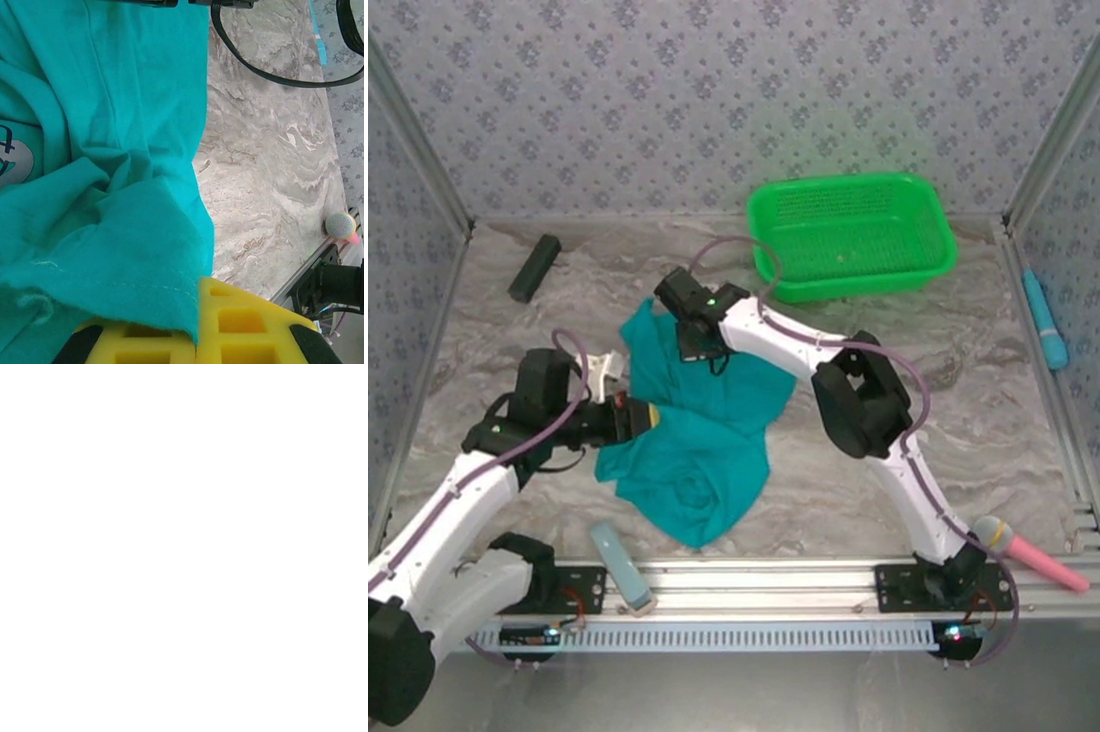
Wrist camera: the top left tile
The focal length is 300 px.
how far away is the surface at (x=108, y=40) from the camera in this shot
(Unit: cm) 21.6cm
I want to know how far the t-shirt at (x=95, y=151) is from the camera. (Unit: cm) 19.6cm
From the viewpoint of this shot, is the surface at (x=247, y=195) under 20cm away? nope
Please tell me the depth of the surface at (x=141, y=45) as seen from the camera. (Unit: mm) 243mm
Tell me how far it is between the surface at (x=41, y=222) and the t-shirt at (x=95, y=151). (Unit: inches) 2.3in
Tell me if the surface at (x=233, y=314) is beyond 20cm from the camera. nope
